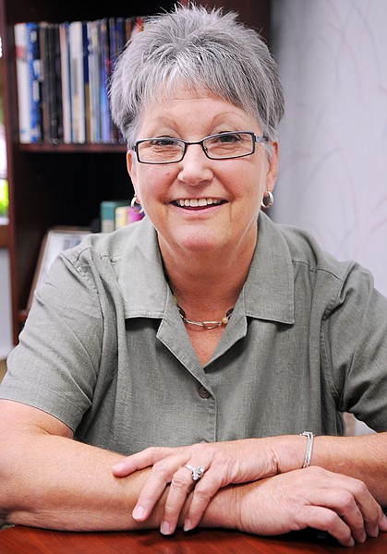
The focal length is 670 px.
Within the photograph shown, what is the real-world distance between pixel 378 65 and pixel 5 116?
1305 mm

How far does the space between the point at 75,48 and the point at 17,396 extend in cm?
148

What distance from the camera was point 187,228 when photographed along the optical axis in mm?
1348

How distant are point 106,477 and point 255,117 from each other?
77 centimetres

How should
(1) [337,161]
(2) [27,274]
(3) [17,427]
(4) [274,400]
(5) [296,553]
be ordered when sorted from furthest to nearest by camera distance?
(2) [27,274]
(1) [337,161]
(4) [274,400]
(3) [17,427]
(5) [296,553]

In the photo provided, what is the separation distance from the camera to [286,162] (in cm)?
237

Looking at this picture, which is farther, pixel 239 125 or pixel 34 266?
pixel 34 266

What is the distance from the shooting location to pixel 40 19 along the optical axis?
2.48 metres

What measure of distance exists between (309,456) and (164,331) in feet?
1.33

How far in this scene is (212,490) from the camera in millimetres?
1083

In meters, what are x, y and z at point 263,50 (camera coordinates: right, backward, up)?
(0.15, -1.42, 0.48)

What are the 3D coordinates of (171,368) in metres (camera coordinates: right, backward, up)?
(-0.05, -1.42, -0.19)

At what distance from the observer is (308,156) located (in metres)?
2.25

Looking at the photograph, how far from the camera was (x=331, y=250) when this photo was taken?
7.14 ft

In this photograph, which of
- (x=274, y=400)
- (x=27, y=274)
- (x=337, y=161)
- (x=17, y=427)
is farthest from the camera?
(x=27, y=274)

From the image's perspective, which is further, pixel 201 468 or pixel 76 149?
pixel 76 149

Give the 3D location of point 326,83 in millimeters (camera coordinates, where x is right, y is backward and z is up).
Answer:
(424, -2137, 616)

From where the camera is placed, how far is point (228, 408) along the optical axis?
1.40 m

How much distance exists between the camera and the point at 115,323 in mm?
1433

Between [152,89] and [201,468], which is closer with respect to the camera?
[201,468]

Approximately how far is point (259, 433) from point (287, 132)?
1267 mm

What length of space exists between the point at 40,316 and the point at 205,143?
492mm

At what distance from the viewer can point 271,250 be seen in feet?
5.02
